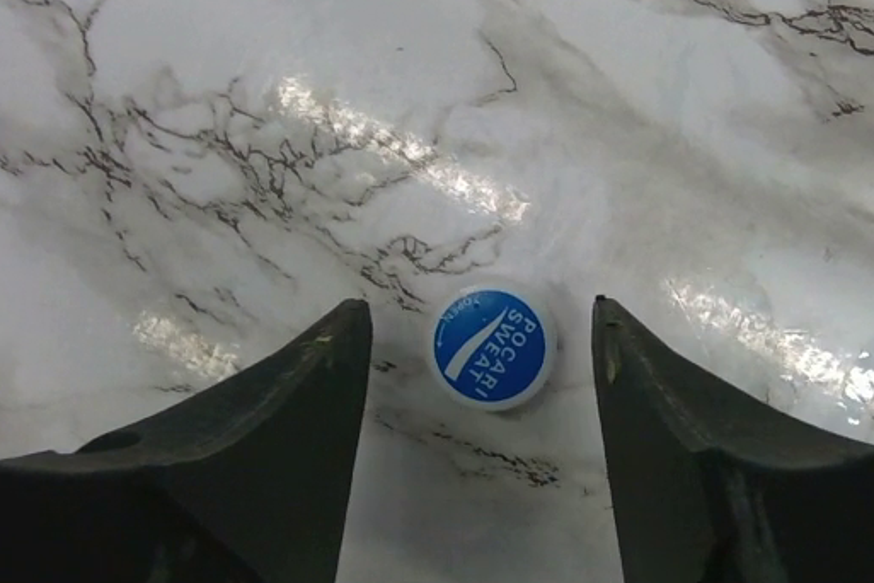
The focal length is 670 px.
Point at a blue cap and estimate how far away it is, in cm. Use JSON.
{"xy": [493, 333], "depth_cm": 14.6}
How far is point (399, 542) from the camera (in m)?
0.16
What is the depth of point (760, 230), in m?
0.16
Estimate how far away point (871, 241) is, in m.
0.16
